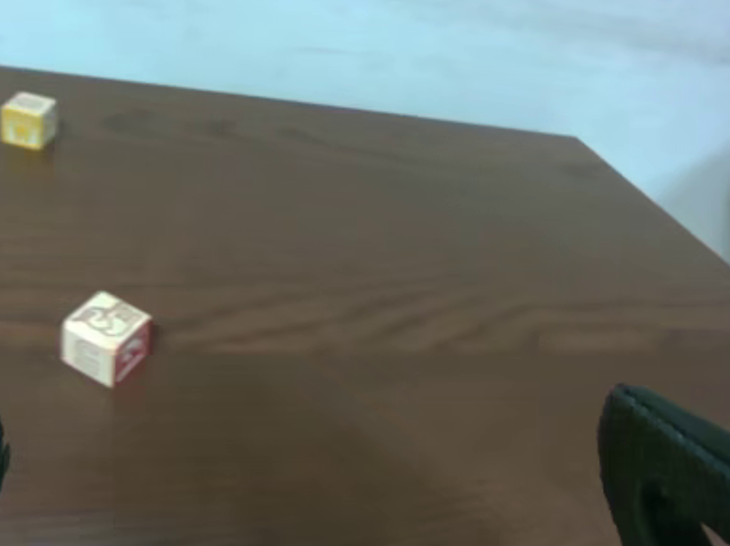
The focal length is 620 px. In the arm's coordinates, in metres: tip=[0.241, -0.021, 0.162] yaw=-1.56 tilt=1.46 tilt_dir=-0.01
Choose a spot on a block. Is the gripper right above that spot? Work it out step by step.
Block: at (104, 327)
Spot straight below the gripper: below the image
Gap right in the image ≈ -0.065 m
Gap up in the image ≈ 0.157 m
Image right, in the arm's axes = (cos(yaw), sin(yaw)) = (cos(-1.56), sin(-1.56)) = (0.011, -1.000)
Image up, in the arm's axes = (-sin(yaw), cos(yaw)) = (1.000, 0.011)
Move = gap right · image right + gap up · image up = -0.065 · (0.011, -1.000) + 0.157 · (1.000, 0.011) = (0.156, 0.067) m
New position = tip + move = (0.241, -0.021) + (0.156, 0.067) = (0.397, 0.046) m
Distance to move = √(0.156² + 0.067²) = 0.170 m
Lined up (within 0.02 m)? 0.170 ≥ 0.02, so no
